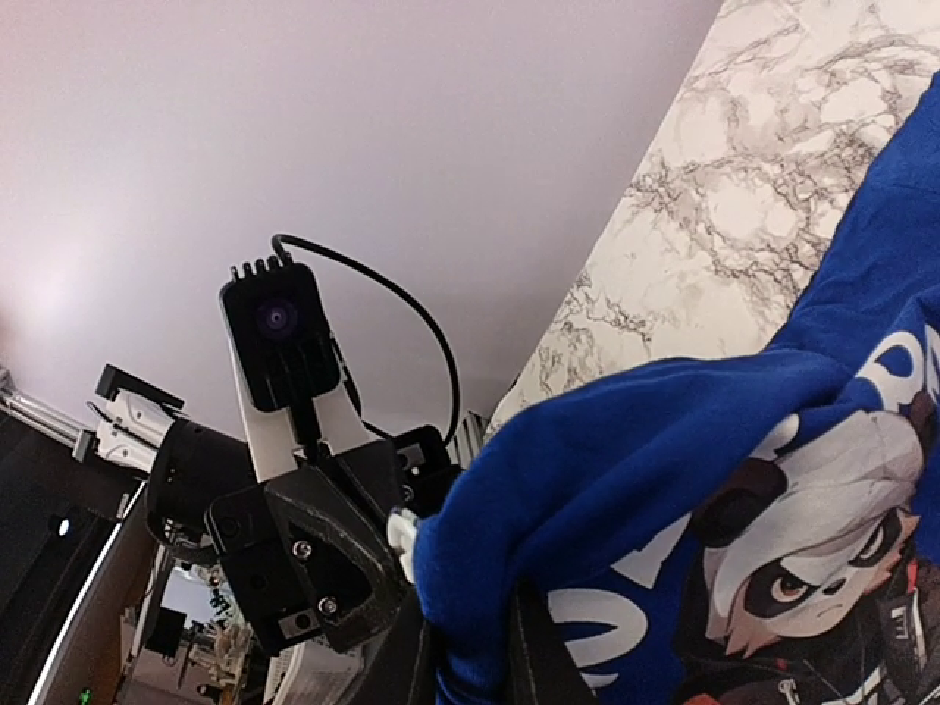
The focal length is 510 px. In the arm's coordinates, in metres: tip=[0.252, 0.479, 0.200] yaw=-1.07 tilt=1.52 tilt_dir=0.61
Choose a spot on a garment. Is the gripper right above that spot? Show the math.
Garment: pixel (691, 505)
Going straight down, the gripper lands at: (852, 648)
Error right in the picture ≈ 0.038 m (as if seen from straight overhead; perspective puts the point's pixel left of the landing spot)
Error up in the picture ≈ 0.009 m
Picture right, in the arm's axes = (cos(yaw), sin(yaw)) = (cos(-1.07), sin(-1.07)) = (0.480, -0.877)
Picture up, in the arm's axes = (-sin(yaw), cos(yaw)) = (0.877, 0.480)
Move = error right · picture right + error up · picture up = 0.038 · (0.480, -0.877) + 0.009 · (0.877, 0.480) = (0.026, -0.029) m
New position = tip + move = (0.252, 0.479) + (0.026, -0.029) = (0.278, 0.450) m
Distance to move = √(0.026² + (-0.029)²) = 0.039 m
Lined up (within 0.02 m)? 0.039 ≥ 0.02, so no
